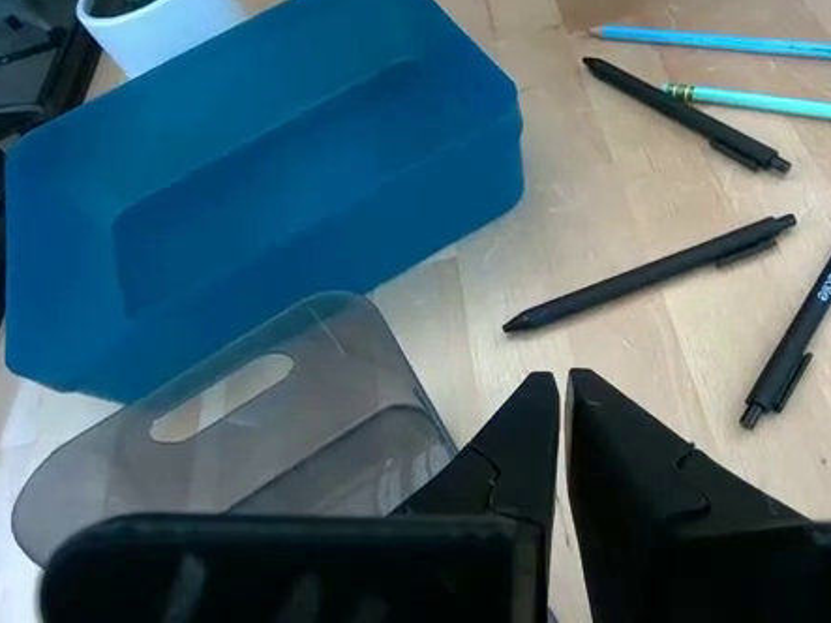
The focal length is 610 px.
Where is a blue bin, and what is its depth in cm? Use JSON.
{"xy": [248, 184], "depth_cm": 38.7}
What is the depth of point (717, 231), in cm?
29.5
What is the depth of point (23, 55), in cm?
235.8
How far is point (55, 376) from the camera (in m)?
0.259
